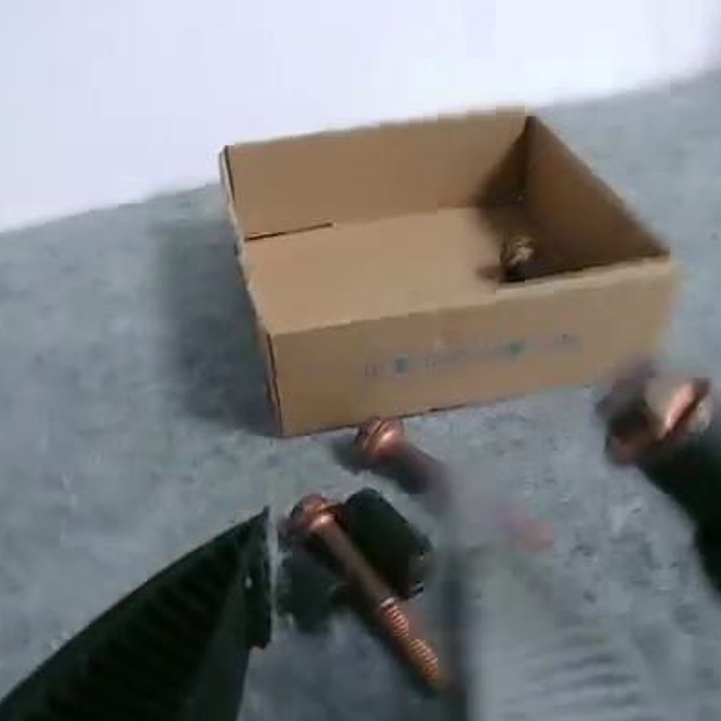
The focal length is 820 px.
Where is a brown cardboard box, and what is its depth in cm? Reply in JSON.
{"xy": [371, 229], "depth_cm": 41.0}
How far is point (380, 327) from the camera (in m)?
0.274
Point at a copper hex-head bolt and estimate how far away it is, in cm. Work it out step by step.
Pixel: (384, 447)
Edges: (365, 422), (429, 489)
Size in pixels = √((429 − 365)² + (489 − 422)²) = 93 px
Actual size ≈ 3.1 cm
Depth = focal length × actual size / size in pixels = 820 × 3.1 / 93 = 27.3 cm
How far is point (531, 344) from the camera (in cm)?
29.2
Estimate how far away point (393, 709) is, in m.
0.219
